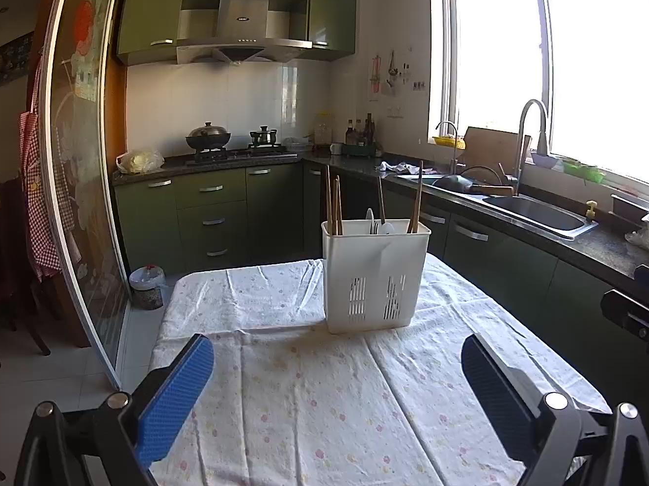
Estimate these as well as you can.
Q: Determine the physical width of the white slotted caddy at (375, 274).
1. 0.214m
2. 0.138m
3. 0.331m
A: 2.
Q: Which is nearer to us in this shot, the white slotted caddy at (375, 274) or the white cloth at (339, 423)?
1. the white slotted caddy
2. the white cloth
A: 2.
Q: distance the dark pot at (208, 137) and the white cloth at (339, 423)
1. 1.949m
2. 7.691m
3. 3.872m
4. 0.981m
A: 1.
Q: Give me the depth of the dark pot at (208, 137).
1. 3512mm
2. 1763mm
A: 2.
